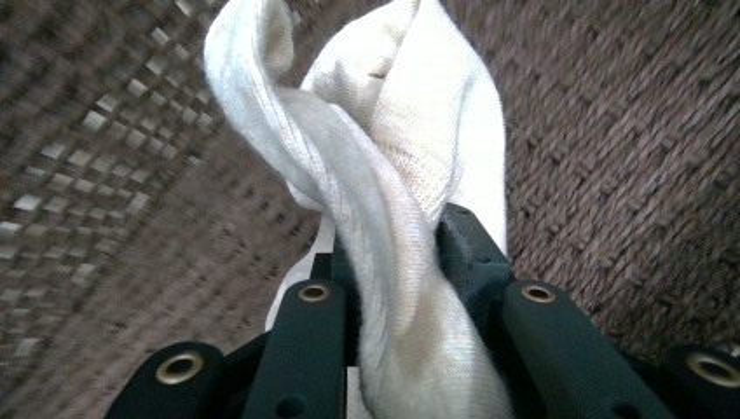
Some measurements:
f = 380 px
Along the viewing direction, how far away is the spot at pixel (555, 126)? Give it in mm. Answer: It's 163 mm away.
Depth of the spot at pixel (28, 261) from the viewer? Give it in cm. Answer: That's 17.6 cm.
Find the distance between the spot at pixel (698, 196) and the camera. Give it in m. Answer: That's 0.145 m.
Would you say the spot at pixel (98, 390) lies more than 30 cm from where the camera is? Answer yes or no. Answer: no
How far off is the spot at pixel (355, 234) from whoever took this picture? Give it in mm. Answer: About 82 mm.
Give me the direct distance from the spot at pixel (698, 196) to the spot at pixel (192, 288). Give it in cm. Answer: Looks like 23.1 cm.
